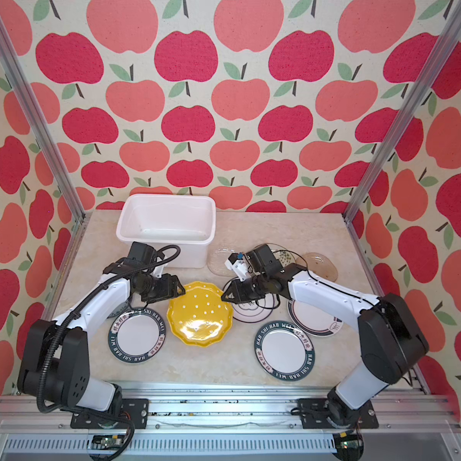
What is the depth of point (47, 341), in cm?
44.1
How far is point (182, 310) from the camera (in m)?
0.842
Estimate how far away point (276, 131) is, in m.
1.000
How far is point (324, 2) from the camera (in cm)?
73.7
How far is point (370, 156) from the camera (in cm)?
104.6
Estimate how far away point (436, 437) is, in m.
0.738
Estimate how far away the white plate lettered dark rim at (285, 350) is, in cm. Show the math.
Opposite edges: (265, 370), (305, 330)
Real size ≈ 18.0 cm
Size in the image = √((305 − 265)² + (370 − 330)²) = 57 px
Focal length ≈ 280 px
Depth = focal length × real size ÷ size in the image = 280 × 18.0 ÷ 57 = 88.4 cm
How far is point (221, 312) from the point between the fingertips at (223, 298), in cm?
4.4
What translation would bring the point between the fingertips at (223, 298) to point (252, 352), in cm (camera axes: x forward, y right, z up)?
-1.4, 8.9, -15.9
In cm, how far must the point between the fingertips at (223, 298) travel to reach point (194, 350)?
18.5
